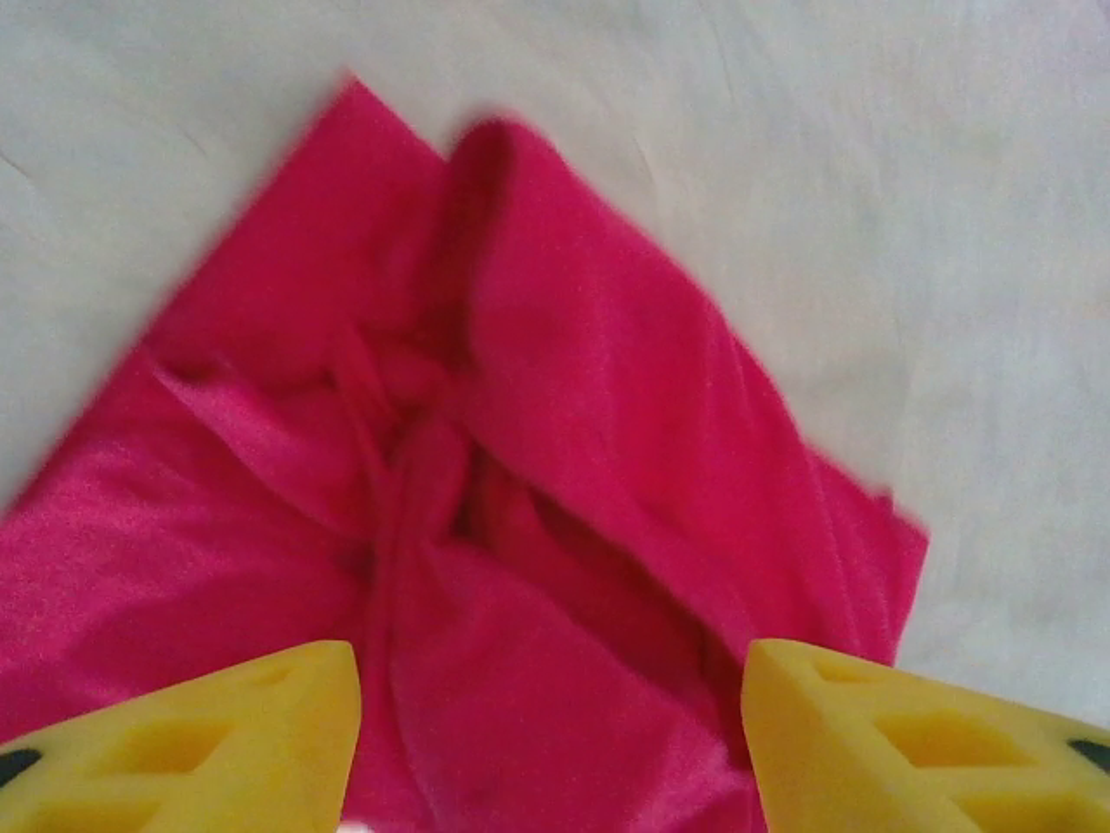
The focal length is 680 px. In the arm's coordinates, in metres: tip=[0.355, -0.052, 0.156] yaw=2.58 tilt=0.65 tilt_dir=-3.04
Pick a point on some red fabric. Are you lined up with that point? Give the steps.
Red fabric: pixel (437, 424)
Where the gripper would land, going straight down: (334, 516)
Gap right in the picture ≈ 0.026 m
Gap up in the picture ≈ 0.027 m
Picture right, in the arm's axes = (cos(yaw), sin(yaw)) = (cos(2.58), sin(2.58)) = (-0.846, 0.533)
Picture up, in the arm's axes = (-sin(yaw), cos(yaw)) = (-0.533, -0.846)
Move = gap right * picture right + gap up * picture up = 0.026 * (-0.846, 0.533) + 0.027 * (-0.533, -0.846) = (-0.036, -0.009) m
Goal = tip + move = (0.355, -0.052) + (-0.036, -0.009) = (0.319, -0.061) m
Distance to move = sqrt((-0.036)^2 + (-0.009)^2) = 0.037 m
Lined up (within 0.02 m)? 0.037 >= 0.02, so no
